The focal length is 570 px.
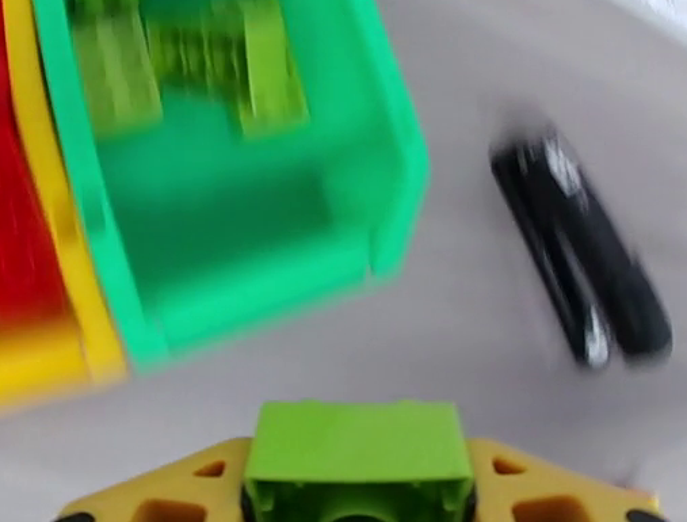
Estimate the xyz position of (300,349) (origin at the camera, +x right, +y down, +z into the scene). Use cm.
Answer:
(-2.0, 4.1, 26.7)

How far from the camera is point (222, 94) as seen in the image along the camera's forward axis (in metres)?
0.233

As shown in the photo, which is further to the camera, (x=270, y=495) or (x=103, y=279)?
(x=103, y=279)

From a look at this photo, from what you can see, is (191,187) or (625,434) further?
(625,434)

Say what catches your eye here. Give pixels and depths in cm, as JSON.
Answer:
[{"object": "green container", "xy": [229, 274], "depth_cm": 21.0}, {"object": "green lego", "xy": [361, 460], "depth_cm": 7.7}]

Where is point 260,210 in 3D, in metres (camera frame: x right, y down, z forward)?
(-0.037, -0.022, 0.255)

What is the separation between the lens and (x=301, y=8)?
0.725 feet

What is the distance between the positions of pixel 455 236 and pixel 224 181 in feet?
0.419

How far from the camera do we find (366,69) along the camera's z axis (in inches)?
7.73

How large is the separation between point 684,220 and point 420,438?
0.414 metres

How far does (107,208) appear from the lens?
6.23 inches

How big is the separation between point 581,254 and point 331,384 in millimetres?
147

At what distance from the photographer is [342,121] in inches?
8.85

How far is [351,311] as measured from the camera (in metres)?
0.278

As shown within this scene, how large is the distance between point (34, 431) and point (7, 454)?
0.063 ft

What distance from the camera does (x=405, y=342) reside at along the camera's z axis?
289mm

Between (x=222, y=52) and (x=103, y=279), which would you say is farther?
(x=222, y=52)

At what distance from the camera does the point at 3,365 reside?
173 millimetres
